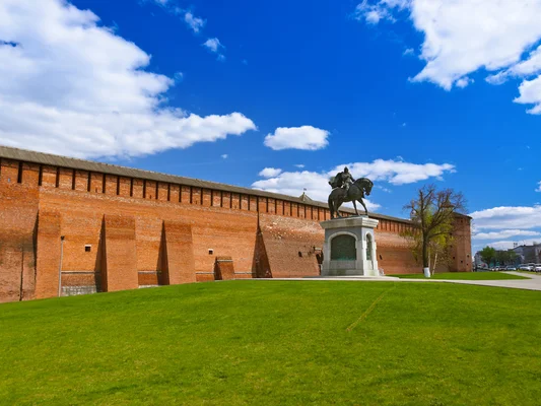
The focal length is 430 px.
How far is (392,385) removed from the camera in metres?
4.77

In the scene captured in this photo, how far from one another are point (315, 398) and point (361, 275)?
11599 mm

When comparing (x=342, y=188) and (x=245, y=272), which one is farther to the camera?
(x=245, y=272)

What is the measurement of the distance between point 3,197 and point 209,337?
1477cm

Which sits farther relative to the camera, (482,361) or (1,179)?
(1,179)

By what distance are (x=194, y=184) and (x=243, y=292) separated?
14.7m

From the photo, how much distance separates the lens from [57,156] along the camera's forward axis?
20.9 m

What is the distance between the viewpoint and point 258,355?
6143 millimetres

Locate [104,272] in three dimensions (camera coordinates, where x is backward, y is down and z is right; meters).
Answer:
(-19.97, 3.24, -7.76)

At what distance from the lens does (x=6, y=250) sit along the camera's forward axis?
17.2 meters

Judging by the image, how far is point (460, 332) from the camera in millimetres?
6709

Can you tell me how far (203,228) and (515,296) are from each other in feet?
58.3

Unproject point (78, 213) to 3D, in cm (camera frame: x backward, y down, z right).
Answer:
(-1987, 50, -890)

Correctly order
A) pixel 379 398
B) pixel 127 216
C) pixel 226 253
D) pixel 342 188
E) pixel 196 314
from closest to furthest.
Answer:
1. pixel 379 398
2. pixel 196 314
3. pixel 342 188
4. pixel 127 216
5. pixel 226 253

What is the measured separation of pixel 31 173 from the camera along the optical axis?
62.1 feet

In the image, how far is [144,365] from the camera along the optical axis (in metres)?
6.09

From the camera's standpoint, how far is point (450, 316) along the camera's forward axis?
775 cm

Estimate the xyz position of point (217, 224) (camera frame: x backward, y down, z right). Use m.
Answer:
(-25.64, 1.31, -3.16)

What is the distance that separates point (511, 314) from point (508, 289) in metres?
3.75

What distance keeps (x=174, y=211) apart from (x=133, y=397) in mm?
19195

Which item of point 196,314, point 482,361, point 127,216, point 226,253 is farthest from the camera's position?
point 226,253

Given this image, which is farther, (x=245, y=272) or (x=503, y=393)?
(x=245, y=272)

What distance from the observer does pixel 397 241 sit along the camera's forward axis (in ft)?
130
